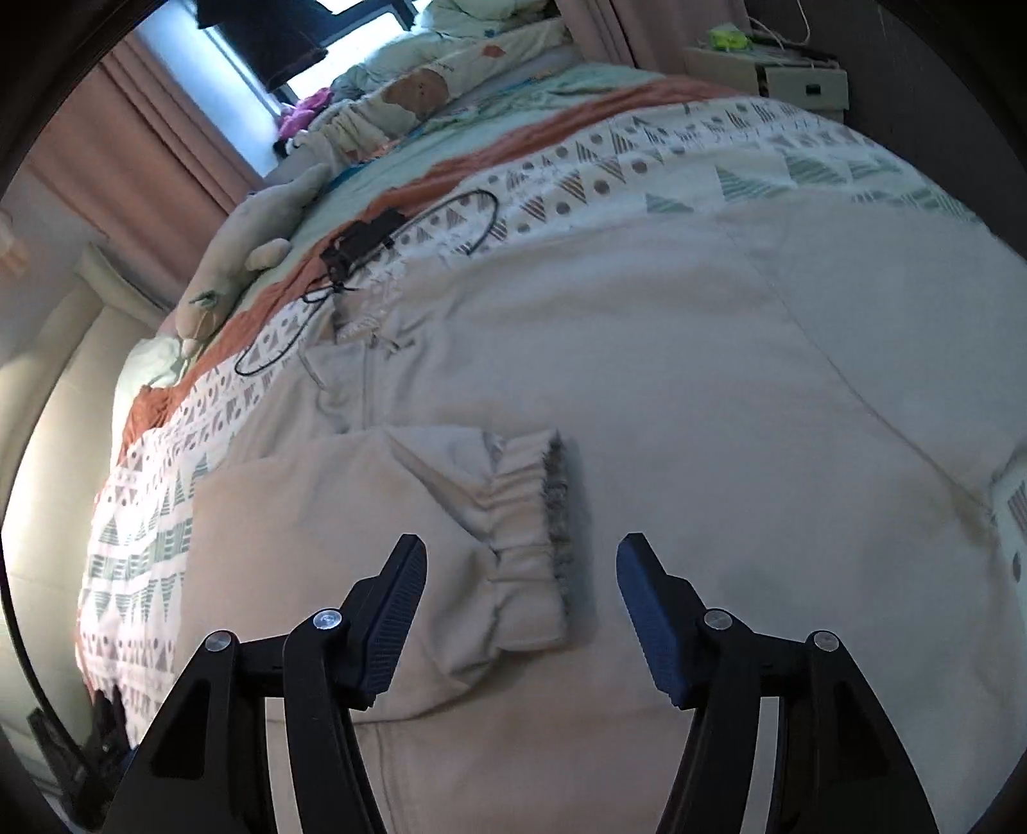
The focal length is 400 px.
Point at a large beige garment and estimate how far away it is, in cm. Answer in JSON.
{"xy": [782, 389], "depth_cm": 18.7}
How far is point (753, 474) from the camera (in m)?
0.175
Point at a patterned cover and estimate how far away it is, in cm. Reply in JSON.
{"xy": [711, 154], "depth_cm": 29.7}
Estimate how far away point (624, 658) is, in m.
0.158
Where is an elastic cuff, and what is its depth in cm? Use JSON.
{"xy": [529, 539], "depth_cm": 18.4}
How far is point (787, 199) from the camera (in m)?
0.239
